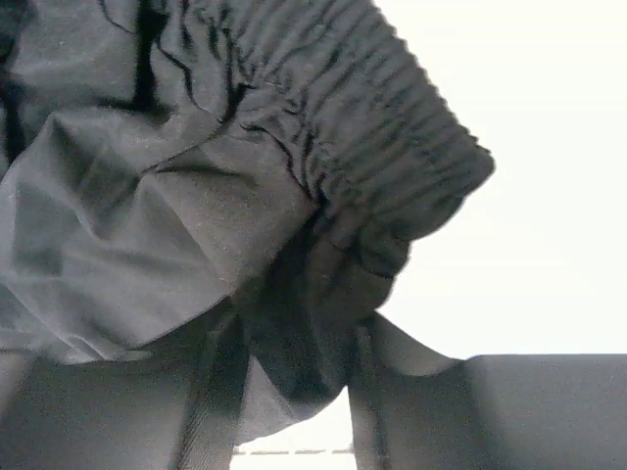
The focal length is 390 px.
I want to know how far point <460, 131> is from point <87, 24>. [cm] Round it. 10 centimeters.
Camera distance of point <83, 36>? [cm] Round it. 11 centimeters.
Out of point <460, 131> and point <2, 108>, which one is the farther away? Point <2, 108>.
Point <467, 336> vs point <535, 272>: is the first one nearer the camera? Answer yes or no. No.
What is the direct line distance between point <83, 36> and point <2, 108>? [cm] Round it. 5 centimeters.
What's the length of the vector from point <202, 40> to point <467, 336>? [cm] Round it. 13 centimeters.
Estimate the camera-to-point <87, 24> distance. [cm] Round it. 10 centimeters.
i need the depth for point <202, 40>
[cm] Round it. 10 centimeters.
